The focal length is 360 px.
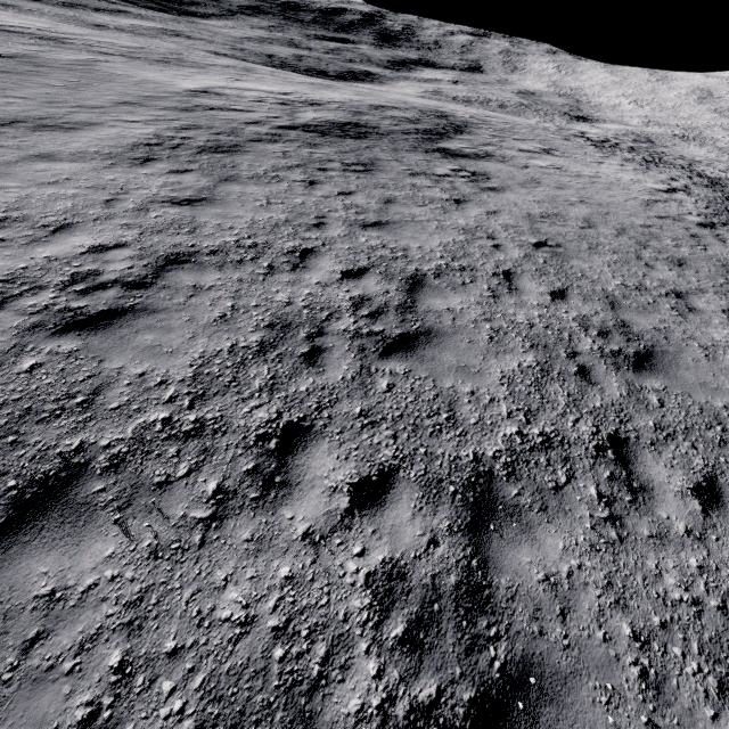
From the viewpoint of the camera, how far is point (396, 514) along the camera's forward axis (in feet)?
11.8

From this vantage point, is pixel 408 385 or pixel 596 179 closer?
pixel 408 385

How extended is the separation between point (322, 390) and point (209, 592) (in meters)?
2.34

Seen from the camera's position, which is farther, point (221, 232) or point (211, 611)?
point (221, 232)

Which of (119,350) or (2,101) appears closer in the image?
(119,350)

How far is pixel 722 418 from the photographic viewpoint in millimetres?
5371

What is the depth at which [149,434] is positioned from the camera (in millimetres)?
3766

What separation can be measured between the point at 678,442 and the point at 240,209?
28.5 ft

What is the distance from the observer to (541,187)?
1316 centimetres

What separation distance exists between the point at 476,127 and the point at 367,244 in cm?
2003

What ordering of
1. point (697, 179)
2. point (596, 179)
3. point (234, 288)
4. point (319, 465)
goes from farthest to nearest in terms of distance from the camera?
point (697, 179) → point (596, 179) → point (234, 288) → point (319, 465)

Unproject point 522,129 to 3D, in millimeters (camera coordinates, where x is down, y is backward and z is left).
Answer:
(-16395, -25406, -10996)

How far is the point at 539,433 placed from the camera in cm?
461

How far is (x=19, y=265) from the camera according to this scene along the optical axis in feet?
17.5

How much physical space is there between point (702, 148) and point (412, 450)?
11139 centimetres

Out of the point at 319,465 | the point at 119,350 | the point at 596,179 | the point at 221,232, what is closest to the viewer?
the point at 319,465

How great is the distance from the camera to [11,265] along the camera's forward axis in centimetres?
530

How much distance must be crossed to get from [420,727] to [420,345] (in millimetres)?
4053

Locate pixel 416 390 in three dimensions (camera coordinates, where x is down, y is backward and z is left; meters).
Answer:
(0.34, -4.79, -0.68)

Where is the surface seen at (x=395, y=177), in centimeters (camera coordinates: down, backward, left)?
(-583, -1134, -97)

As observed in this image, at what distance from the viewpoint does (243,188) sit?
8758 mm

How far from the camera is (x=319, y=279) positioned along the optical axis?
630cm

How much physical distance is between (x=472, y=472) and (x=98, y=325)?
4.98 meters
